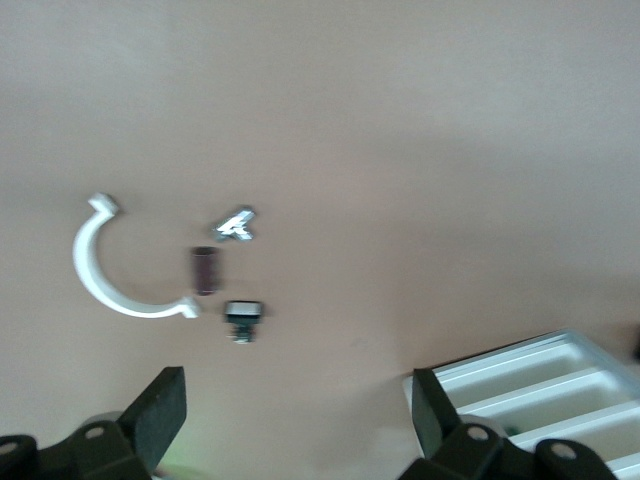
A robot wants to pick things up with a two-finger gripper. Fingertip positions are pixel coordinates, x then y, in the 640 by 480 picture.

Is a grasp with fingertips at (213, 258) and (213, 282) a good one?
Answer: No

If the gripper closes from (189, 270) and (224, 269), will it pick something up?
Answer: Yes

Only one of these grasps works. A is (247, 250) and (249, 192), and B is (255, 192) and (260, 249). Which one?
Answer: A

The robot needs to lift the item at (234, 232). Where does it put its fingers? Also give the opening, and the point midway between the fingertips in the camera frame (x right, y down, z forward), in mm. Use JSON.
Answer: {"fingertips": [[210, 213], [264, 236]], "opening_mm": 75, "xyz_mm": [-112, -25, 511]}

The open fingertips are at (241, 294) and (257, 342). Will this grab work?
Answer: Yes

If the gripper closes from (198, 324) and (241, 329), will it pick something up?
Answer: No

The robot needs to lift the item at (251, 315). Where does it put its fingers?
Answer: [[216, 316], [270, 314]]

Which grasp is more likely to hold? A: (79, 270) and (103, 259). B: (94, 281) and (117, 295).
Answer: A

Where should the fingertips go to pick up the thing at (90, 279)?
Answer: [[76, 283], [115, 270]]

